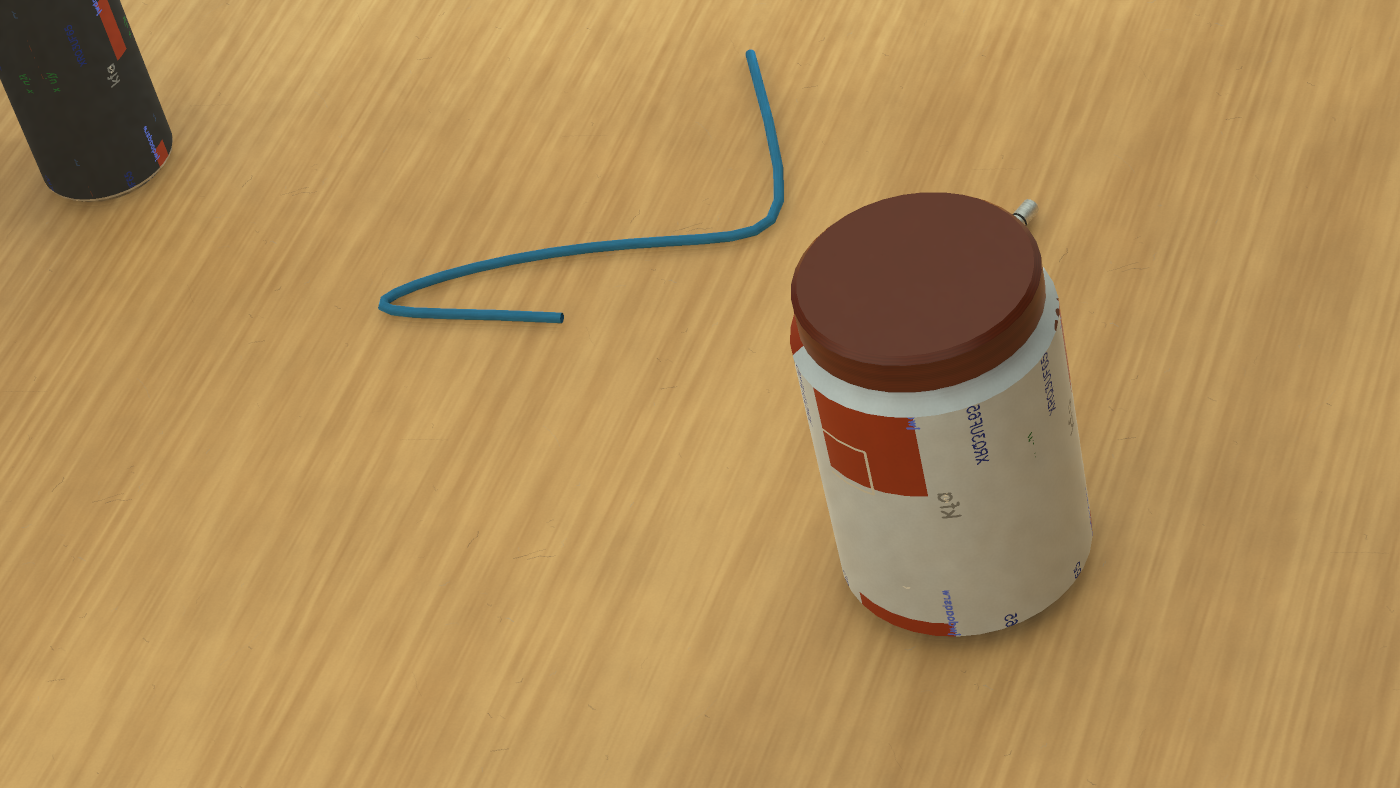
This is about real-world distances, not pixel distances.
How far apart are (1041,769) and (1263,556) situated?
0.11 m

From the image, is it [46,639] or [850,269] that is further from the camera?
[46,639]

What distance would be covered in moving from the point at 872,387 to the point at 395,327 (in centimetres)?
28.1

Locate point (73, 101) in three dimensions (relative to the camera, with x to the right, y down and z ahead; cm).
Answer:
(-23.6, -11.0, 121.1)

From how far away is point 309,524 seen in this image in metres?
1.10

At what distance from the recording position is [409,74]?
127.1cm

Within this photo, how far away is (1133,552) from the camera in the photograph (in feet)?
3.35

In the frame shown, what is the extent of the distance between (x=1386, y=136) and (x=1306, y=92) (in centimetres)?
3.9

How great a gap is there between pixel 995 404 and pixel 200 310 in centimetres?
37.4

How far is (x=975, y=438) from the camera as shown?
943 mm

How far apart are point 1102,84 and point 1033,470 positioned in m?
0.27

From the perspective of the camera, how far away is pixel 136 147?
4.056 feet

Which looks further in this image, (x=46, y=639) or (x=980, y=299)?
(x=46, y=639)

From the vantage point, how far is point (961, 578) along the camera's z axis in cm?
98.3

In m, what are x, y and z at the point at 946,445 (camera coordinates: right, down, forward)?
(0.072, 0.015, 0.942)

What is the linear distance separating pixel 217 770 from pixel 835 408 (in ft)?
0.79

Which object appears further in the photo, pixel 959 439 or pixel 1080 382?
pixel 1080 382

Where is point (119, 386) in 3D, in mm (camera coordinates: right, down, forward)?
(-212, -3, 1170)

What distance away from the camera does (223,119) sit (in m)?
1.27

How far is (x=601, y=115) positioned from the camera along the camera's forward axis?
1.23 metres

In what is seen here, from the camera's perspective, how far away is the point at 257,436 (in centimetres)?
113.7
